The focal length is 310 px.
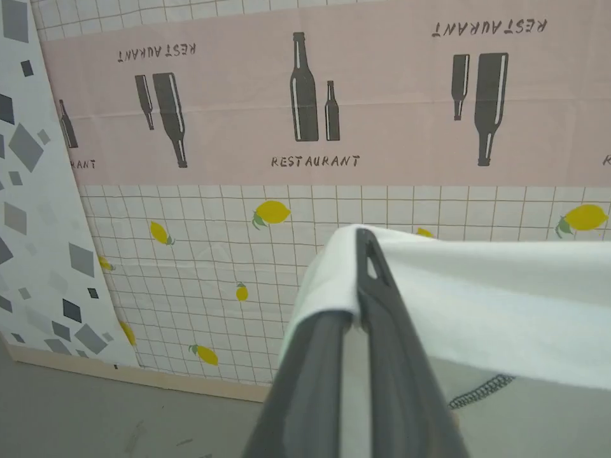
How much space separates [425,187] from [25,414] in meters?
1.27

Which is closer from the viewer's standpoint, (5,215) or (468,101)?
(468,101)

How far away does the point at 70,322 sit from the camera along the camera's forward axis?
38.23 inches

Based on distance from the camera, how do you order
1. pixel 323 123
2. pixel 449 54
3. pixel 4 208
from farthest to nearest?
1. pixel 4 208
2. pixel 323 123
3. pixel 449 54

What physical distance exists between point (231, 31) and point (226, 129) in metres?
0.17

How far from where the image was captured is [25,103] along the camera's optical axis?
73.6 centimetres

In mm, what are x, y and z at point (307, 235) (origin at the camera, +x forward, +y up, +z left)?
(668, -11, -5)

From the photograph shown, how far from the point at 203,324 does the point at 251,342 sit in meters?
0.13

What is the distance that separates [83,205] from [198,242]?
0.30m

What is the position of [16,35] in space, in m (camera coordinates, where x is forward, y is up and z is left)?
(0.677, 0.407, 0.609)

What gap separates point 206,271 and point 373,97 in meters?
0.54

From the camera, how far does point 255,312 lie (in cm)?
77.9

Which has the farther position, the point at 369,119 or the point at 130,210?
the point at 130,210

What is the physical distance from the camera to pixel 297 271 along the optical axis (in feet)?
2.31

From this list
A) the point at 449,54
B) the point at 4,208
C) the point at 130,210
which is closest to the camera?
the point at 449,54

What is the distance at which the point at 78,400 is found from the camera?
99.2 centimetres

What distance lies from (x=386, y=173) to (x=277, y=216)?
245 millimetres

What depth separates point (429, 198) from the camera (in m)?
0.57

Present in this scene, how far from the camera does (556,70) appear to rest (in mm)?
443

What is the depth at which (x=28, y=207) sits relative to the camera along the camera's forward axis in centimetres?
84.8

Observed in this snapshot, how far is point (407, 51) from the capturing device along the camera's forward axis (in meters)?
0.49

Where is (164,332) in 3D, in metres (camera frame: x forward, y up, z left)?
(0.887, -0.276, 0.374)

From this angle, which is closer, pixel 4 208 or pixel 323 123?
pixel 323 123
